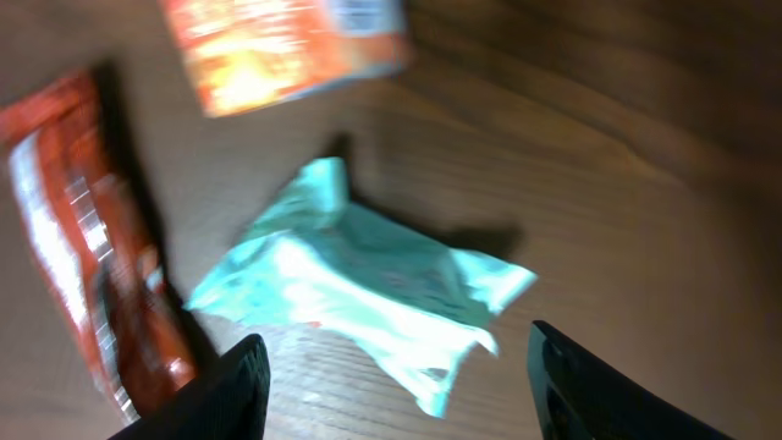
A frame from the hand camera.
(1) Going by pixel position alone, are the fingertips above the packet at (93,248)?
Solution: No.
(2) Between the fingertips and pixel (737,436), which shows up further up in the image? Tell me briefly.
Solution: The fingertips are further up in the image.
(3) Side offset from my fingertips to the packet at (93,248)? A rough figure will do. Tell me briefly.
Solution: Something like 0.12 m left.
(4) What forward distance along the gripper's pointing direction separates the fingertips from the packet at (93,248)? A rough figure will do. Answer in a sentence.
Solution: I'd say 0.07 m.
